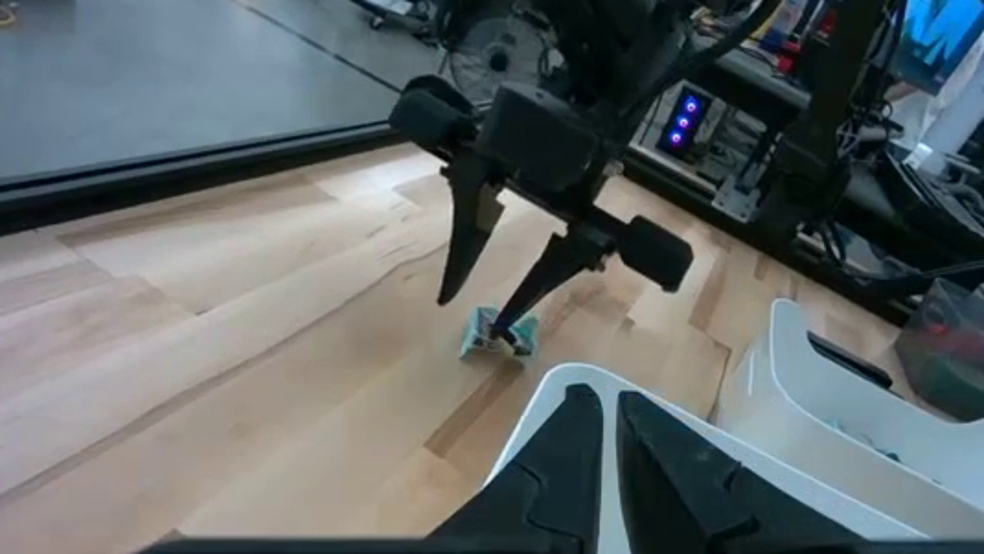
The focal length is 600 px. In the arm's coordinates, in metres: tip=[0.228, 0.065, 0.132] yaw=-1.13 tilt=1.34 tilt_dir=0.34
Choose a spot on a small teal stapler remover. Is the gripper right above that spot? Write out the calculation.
Small teal stapler remover: pixel (521, 334)
Going straight down, the gripper lands: below the picture
Gap right in the picture ≈ 0.022 m
Gap up in the picture ≈ 0.220 m
Picture right, in the arm's axes = (cos(yaw), sin(yaw)) = (cos(-1.13), sin(-1.13)) = (0.427, -0.904)
Picture up, in the arm's axes = (-sin(yaw), cos(yaw)) = (0.904, 0.427)
Move = gap right * picture right + gap up * picture up = 0.022 * (0.427, -0.904) + 0.220 * (0.904, 0.427) = (0.208, 0.074) m
New position = tip + move = (0.228, 0.065) + (0.208, 0.074) = (0.436, 0.139) m
Length of the move = sqrt(0.208^2 + 0.074^2) = 0.221 m
Lined up (within 0.02 m)? 0.221 >= 0.02, so no
